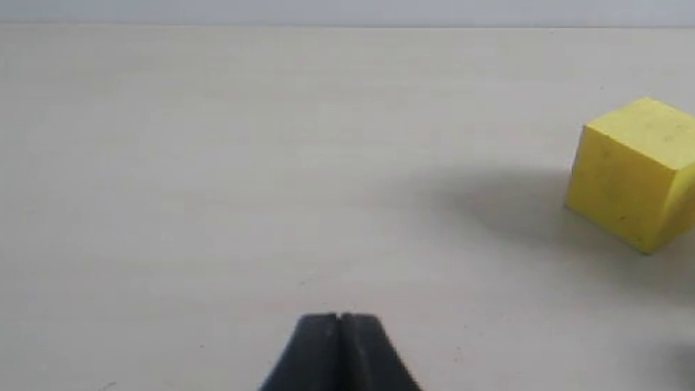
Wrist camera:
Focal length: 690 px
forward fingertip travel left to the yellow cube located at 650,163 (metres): 0.253
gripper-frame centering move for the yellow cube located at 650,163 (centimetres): right by 16.7 and down by 5.0
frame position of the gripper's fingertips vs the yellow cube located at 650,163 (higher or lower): lower
